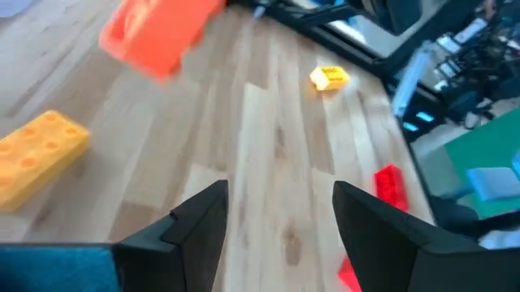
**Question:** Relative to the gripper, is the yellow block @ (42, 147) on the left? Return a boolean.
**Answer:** true

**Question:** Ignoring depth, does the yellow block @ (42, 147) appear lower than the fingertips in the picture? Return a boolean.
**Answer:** False.

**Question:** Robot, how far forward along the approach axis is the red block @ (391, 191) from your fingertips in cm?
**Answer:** Ignoring sideways offset, the red block @ (391, 191) is ahead of the fingertips along the gripper's pointing direction by 19.2 cm.

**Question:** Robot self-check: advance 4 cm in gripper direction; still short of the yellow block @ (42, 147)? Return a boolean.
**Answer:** true

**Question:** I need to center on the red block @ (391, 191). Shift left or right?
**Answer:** The lateral correction needed for the red block @ (391, 191) is to the right.

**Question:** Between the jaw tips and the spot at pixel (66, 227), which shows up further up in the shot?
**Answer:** In the shot, the jaw tips appear further up.

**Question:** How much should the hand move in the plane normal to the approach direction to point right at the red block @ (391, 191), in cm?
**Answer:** To center the red block @ (391, 191) on the tool axis, the gripper moves 15.0 cm right and 10.6 cm down.

